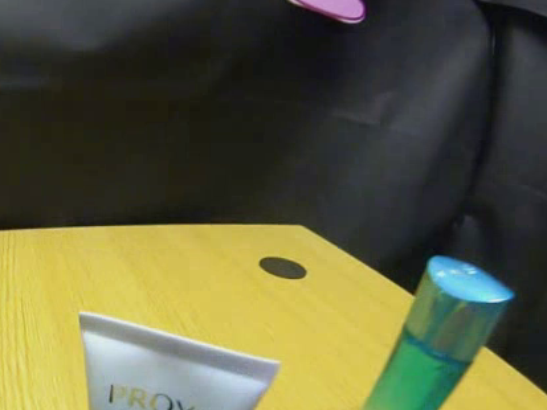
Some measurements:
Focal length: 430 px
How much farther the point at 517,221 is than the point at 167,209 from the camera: 15.8 centimeters.
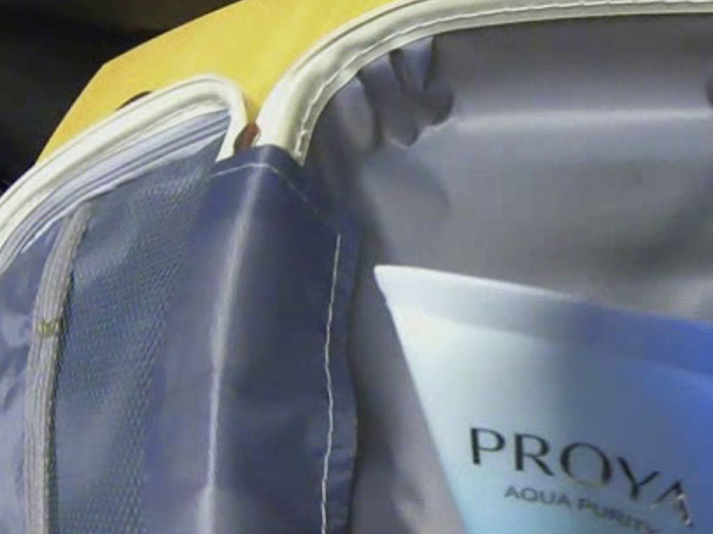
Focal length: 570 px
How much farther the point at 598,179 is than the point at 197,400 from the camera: 5.3 centimeters.
